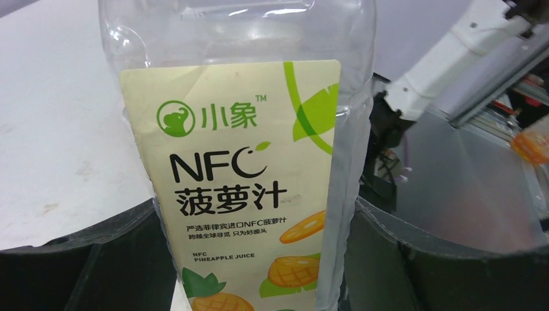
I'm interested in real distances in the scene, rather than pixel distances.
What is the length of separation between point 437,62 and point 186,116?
46.1 centimetres

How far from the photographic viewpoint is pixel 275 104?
7.1 centimetres

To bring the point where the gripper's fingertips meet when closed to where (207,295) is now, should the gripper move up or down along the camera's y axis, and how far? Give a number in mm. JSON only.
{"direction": "down", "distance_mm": 36}

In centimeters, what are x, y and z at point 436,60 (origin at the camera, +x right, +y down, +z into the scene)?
(24.7, -14.9, 42.0)

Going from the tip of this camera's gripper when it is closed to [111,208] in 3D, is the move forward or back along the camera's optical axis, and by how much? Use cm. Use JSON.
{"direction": "forward", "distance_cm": 26.1}

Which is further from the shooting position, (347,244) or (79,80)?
(79,80)

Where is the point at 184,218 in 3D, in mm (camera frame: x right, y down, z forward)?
(-27, 18, 87)

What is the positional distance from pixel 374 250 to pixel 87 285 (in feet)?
0.259

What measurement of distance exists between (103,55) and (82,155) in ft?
0.811

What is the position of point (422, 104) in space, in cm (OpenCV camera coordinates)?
(24.9, -9.0, 46.3)

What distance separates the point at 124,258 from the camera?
79 millimetres

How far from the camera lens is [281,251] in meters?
0.099

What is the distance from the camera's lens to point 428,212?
1.892 feet

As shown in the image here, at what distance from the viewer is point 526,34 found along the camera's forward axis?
0.387m

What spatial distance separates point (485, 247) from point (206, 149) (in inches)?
27.42

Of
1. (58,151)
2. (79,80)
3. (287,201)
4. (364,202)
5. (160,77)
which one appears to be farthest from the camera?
(79,80)

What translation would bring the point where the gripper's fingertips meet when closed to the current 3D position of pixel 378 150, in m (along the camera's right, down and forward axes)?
(0.222, -0.034, 0.426)

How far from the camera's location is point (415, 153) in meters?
0.671

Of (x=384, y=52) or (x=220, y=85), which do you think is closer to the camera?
(x=220, y=85)

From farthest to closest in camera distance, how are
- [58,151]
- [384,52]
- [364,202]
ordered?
1. [384,52]
2. [58,151]
3. [364,202]

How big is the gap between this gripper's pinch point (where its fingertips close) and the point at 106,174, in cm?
38.5

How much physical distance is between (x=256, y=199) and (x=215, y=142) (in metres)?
0.022

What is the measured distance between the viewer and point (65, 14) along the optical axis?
60.3cm

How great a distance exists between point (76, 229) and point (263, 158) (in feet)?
1.373

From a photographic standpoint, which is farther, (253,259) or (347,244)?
(347,244)

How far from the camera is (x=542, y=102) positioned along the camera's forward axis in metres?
1.082

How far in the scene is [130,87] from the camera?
0.223ft
